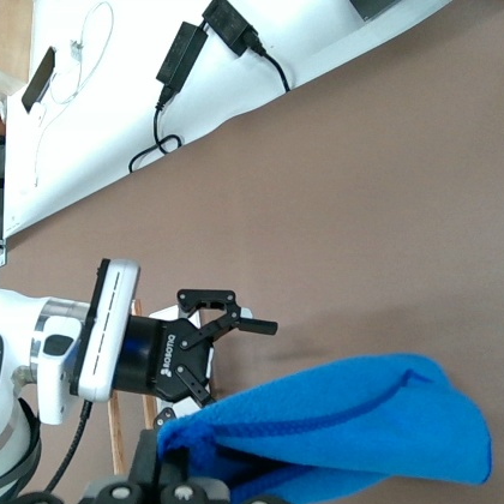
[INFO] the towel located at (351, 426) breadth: 51 mm
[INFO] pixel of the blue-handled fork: not in this picture
